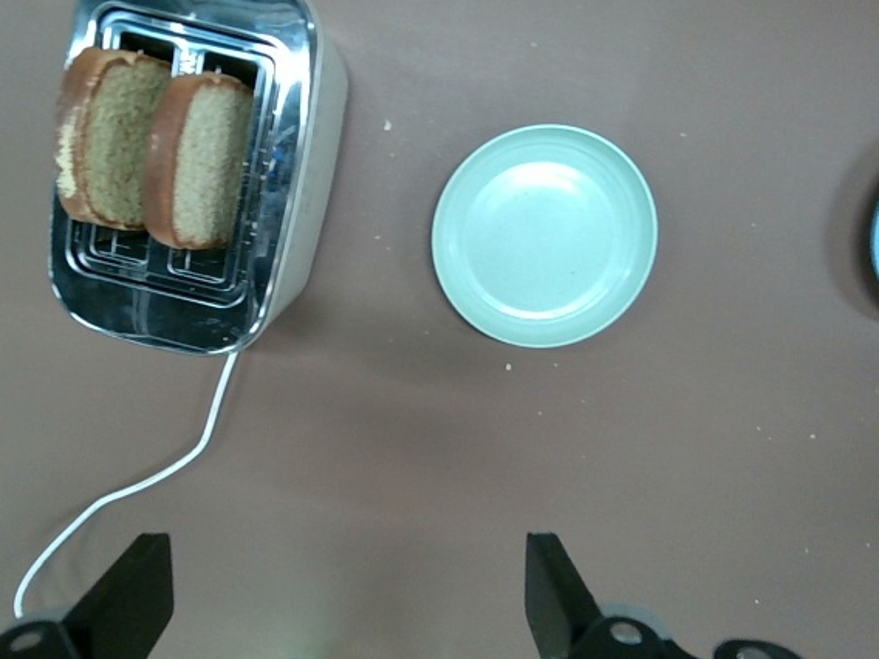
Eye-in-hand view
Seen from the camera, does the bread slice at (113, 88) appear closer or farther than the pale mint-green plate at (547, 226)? closer
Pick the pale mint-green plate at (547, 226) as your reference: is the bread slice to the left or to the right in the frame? left
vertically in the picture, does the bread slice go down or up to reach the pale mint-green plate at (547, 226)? down
